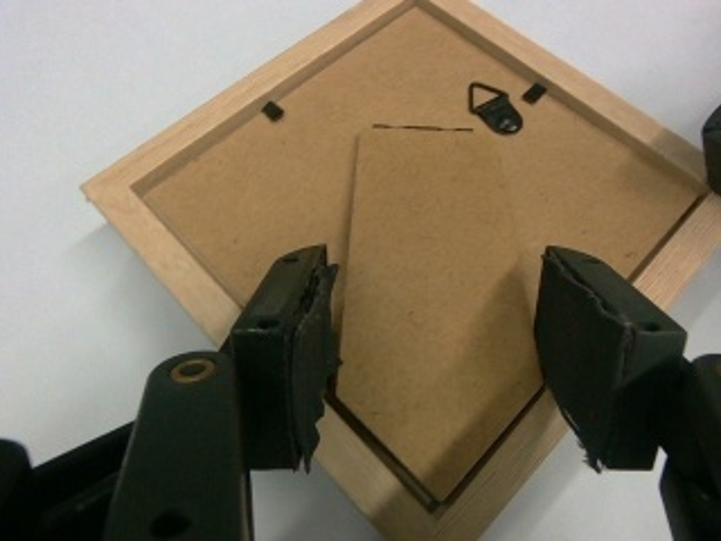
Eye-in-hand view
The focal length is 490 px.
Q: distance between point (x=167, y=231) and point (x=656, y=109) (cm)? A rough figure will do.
16 centimetres
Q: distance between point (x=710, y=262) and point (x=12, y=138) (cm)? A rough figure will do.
23 centimetres
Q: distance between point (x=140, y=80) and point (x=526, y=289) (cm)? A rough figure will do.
16 centimetres
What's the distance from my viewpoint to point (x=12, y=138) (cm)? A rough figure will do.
17 centimetres
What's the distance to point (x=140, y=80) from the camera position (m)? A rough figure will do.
0.18 metres
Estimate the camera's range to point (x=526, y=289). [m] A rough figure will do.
0.10 metres
